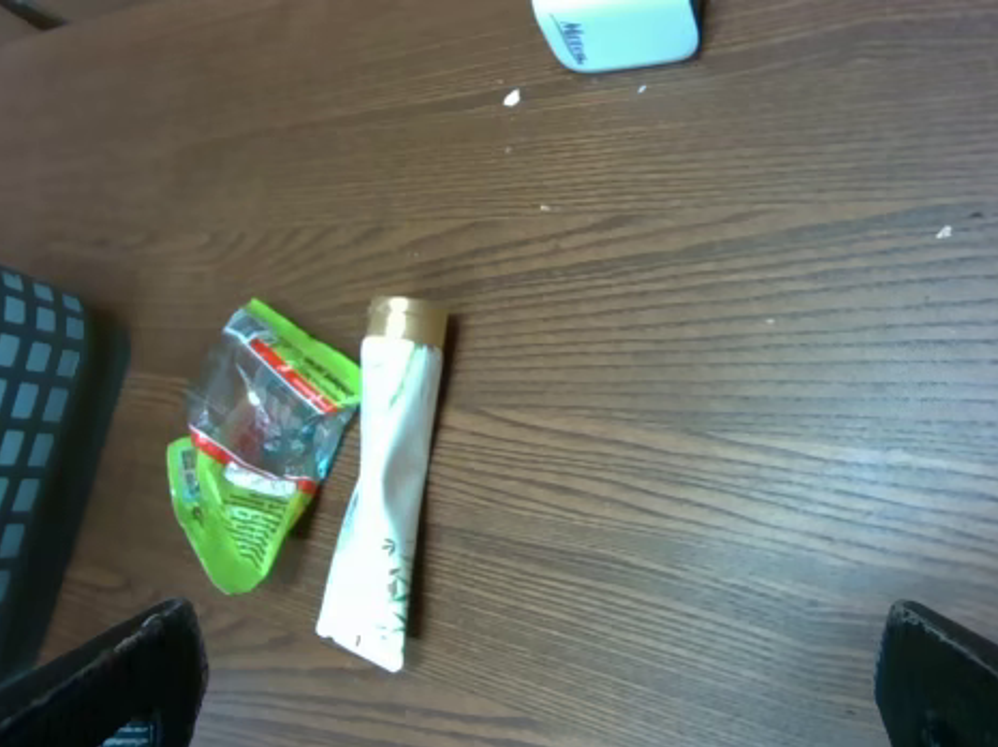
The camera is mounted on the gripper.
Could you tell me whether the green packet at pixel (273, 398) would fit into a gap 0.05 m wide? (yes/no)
no
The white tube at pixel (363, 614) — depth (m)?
about 0.40 m
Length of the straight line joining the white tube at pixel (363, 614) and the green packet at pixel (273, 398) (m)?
about 0.16 m
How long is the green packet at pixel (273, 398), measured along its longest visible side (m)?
about 0.16 m
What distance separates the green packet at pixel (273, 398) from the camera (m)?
about 0.46 m
